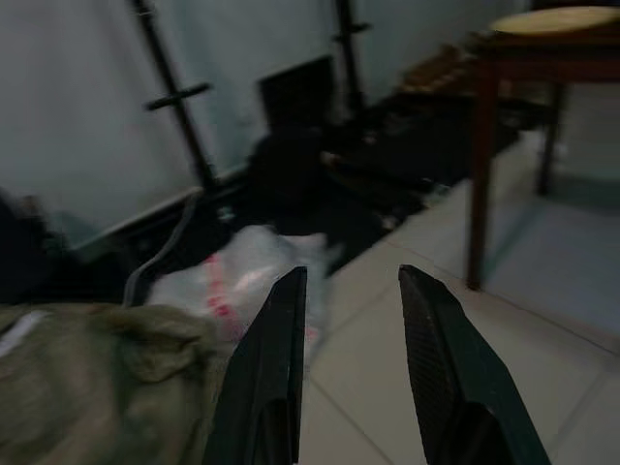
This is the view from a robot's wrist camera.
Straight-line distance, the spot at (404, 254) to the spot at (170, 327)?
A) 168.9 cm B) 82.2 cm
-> B)
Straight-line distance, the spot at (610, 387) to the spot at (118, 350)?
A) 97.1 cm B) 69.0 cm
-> A)
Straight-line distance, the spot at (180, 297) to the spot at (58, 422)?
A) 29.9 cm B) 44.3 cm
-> B)
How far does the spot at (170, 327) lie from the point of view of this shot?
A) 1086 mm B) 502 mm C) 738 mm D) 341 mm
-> C)
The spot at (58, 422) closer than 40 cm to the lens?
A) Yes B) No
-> B)
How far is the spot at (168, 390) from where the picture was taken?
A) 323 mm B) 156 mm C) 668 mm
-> C)
